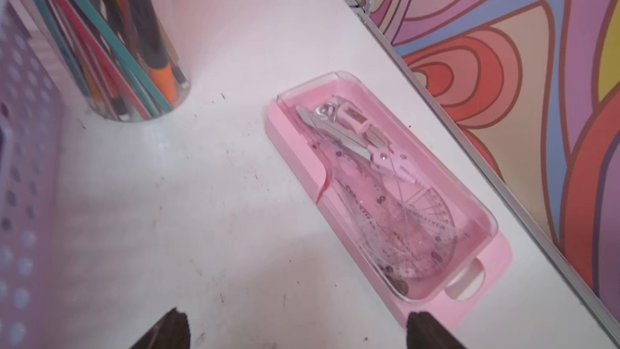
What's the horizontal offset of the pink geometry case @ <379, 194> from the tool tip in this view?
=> right by 5.6 centimeters
